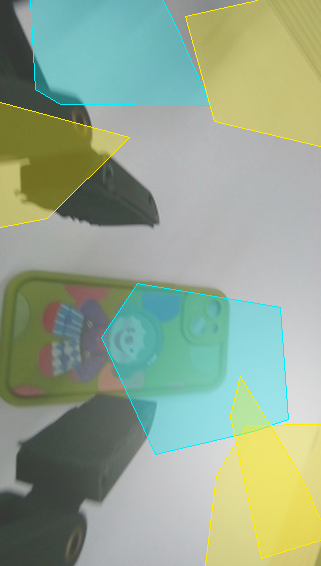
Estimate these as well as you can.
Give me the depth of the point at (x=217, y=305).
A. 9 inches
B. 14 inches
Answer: A
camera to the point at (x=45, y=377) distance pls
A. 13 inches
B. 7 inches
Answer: B
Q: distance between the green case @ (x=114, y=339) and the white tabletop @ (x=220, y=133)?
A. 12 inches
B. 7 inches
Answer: B
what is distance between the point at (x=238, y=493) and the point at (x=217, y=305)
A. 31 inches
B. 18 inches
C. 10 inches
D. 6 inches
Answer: D
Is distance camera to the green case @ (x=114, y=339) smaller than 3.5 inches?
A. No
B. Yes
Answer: A
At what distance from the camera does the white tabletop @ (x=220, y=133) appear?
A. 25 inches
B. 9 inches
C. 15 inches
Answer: B
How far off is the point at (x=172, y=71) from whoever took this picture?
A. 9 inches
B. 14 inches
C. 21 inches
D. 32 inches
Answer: A
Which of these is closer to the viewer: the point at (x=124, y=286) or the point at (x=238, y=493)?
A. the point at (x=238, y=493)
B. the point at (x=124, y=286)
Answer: B
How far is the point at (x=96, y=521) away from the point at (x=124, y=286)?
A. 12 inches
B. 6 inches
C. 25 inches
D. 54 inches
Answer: B
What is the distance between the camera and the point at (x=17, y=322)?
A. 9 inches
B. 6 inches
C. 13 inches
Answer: B
